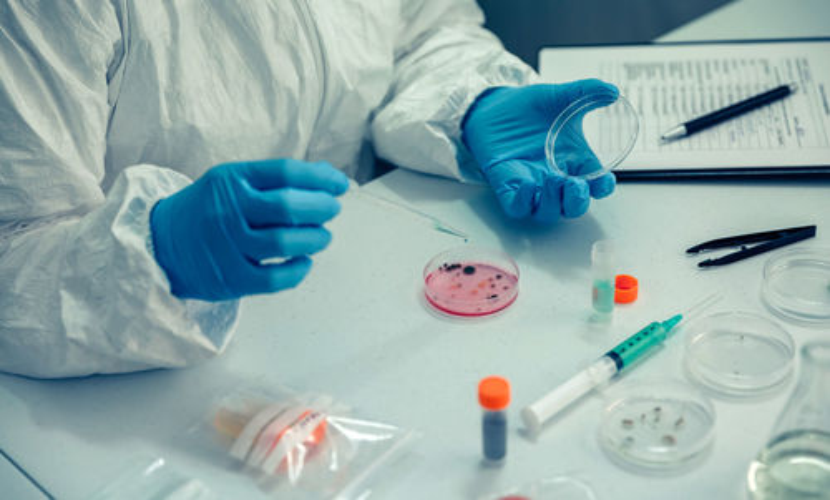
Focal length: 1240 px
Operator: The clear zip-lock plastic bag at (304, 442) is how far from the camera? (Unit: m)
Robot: Approx. 0.918 m
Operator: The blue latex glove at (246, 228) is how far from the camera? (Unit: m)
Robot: Approx. 0.946 m
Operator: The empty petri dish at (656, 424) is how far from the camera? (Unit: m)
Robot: Approx. 0.918 m
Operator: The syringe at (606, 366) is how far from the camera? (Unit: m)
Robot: Approx. 0.954 m
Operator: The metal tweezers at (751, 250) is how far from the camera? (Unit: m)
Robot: Approx. 1.072 m
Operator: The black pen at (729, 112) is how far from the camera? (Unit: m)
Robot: Approx. 1.230 m
